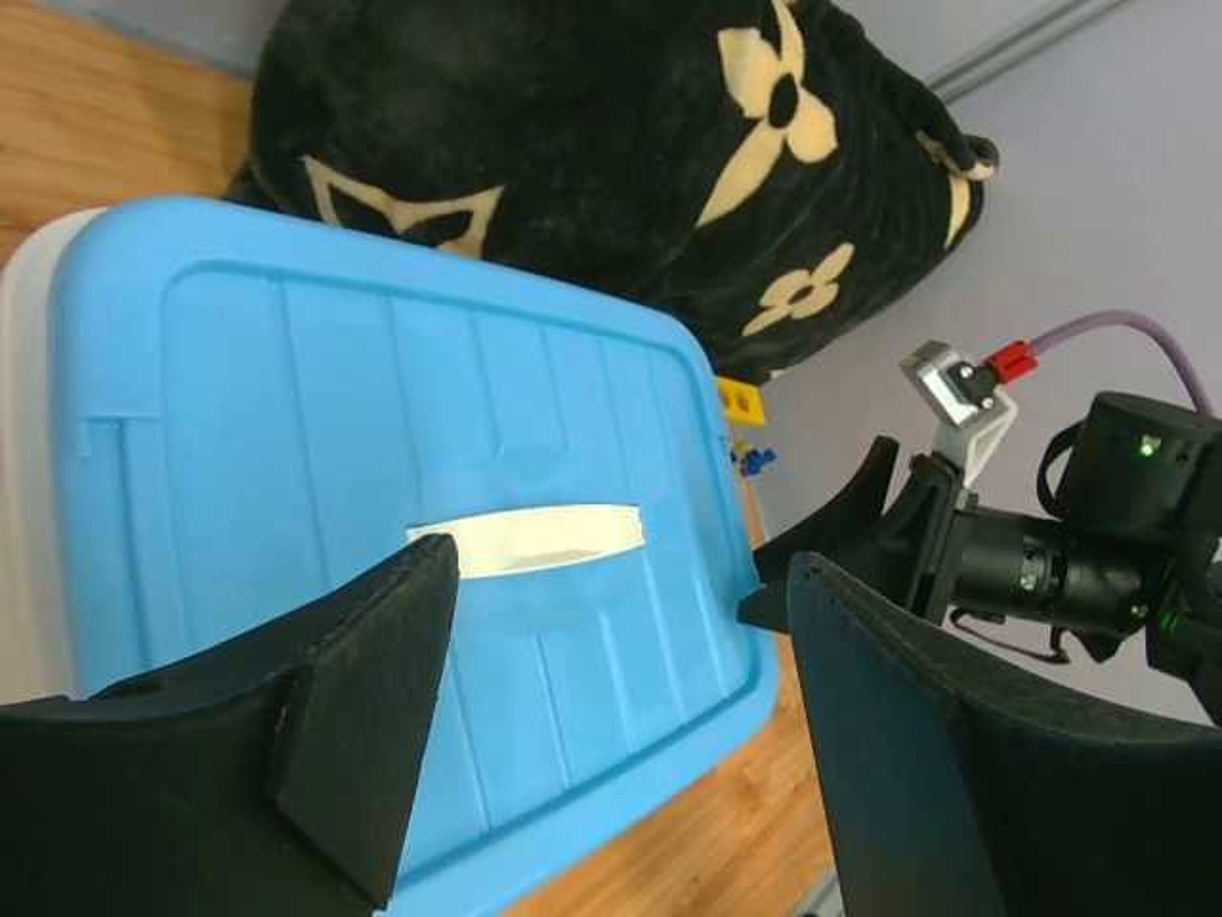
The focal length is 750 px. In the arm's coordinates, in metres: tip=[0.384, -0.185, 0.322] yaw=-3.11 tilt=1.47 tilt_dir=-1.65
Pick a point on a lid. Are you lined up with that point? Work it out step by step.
Lid: at (291, 392)
Going straight down, the gripper lands at: (318, 667)
Offset right in the image ≈ -0.033 m
Offset up in the image ≈ 0.080 m
Image right, in the arm's axes = (cos(yaw), sin(yaw)) = (cos(-3.11), sin(-3.11)) = (-1.000, -0.032)
Image up, in the arm's axes = (-sin(yaw), cos(yaw)) = (0.032, -1.000)
Move = offset right * image right + offset up * image up = -0.033 * (-1.000, -0.032) + 0.080 * (0.032, -1.000) = (0.036, -0.079) m
Target = tip + move = (0.384, -0.185) + (0.036, -0.079) = (0.420, -0.264) m
Length of the move = sqrt(0.036^2 + (-0.079)^2) = 0.087 m
Lined up (within 0.02 m)? 0.087 >= 0.02, so no
